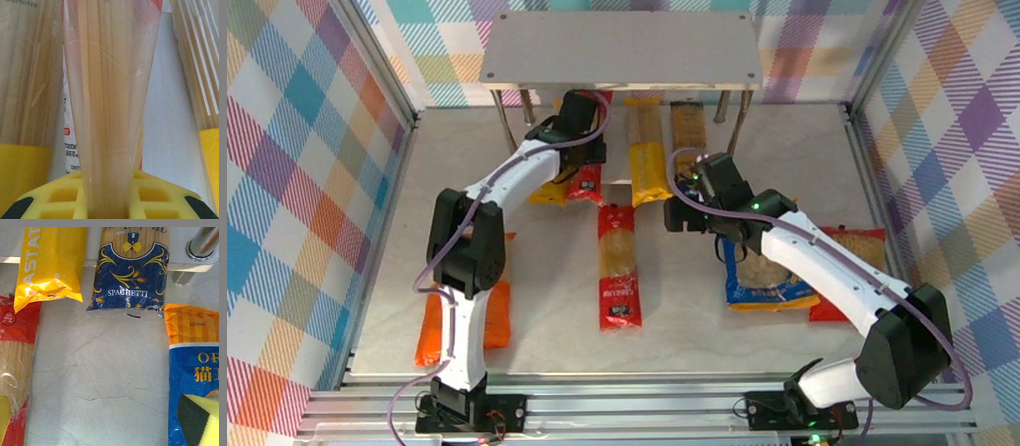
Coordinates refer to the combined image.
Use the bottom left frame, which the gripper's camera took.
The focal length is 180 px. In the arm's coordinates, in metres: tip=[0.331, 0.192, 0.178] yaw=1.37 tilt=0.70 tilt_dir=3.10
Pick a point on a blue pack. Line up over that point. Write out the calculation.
Blue pack: pixel (129, 277)
Going straight down, the gripper lands at: (109, 388)
Error right in the image ~ 0.028 m
Error up in the image ~ 0.113 m
Image right, in the arm's axes = (cos(yaw), sin(yaw)) = (cos(1.37), sin(1.37)) = (0.199, 0.980)
Image up, in the arm's axes = (-sin(yaw), cos(yaw)) = (-0.980, 0.199)
Move = error right * image right + error up * image up = 0.028 * (0.199, 0.980) + 0.113 * (-0.980, 0.199) = (-0.105, 0.050) m
New position = tip + move = (0.331, 0.192) + (-0.105, 0.050) = (0.226, 0.242) m
Distance to move = sqrt((-0.105)**2 + 0.050**2) = 0.116 m
Lined up already (within 0.02 m)? 0.116 >= 0.02, so no
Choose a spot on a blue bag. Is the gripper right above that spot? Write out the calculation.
Blue bag: pixel (202, 378)
Going straight down, the gripper lands at: (109, 388)
Error right in the image ~ 0.100 m
Error up in the image ~ 0.013 m
Image right, in the arm's axes = (cos(yaw), sin(yaw)) = (cos(1.37), sin(1.37)) = (0.199, 0.980)
Image up, in the arm's axes = (-sin(yaw), cos(yaw)) = (-0.980, 0.199)
Move = error right * image right + error up * image up = 0.100 * (0.199, 0.980) + 0.013 * (-0.980, 0.199) = (0.007, 0.101) m
New position = tip + move = (0.331, 0.192) + (0.007, 0.101) = (0.338, 0.293) m
Distance to move = sqrt(0.007**2 + 0.101**2) = 0.101 m
Lined up (within 0.02 m)? 0.101 >= 0.02, so no
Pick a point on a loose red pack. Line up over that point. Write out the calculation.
Loose red pack: pixel (6, 364)
Going straight down, the gripper lands at: (109, 388)
Error right in the image ~ -0.141 m
Error up in the image ~ 0.036 m
Image right, in the arm's axes = (cos(yaw), sin(yaw)) = (cos(1.37), sin(1.37)) = (0.199, 0.980)
Image up, in the arm's axes = (-sin(yaw), cos(yaw)) = (-0.980, 0.199)
Move = error right * image right + error up * image up = -0.141 * (0.199, 0.980) + 0.036 * (-0.980, 0.199) = (-0.063, -0.131) m
New position = tip + move = (0.331, 0.192) + (-0.063, -0.131) = (0.268, 0.061) m
Distance to move = sqrt((-0.063)**2 + (-0.131)**2) = 0.145 m
Lined up already (within 0.02 m)? 0.145 >= 0.02, so no
